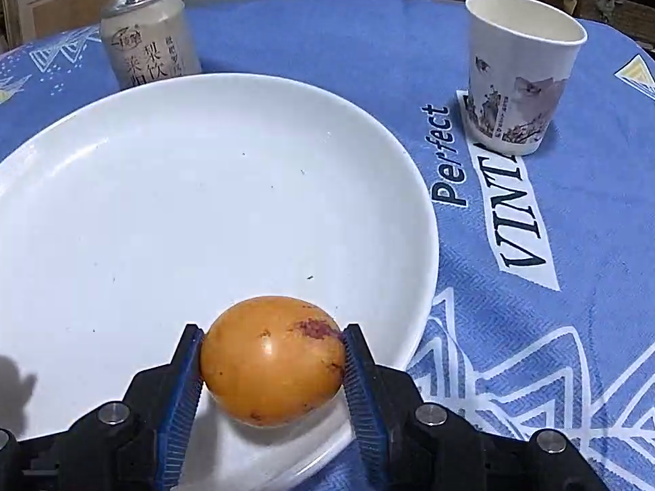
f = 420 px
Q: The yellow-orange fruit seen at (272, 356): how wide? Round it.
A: Around 0.04 m, I'd say.
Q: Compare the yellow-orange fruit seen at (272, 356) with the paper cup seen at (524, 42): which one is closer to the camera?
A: Going with the yellow-orange fruit.
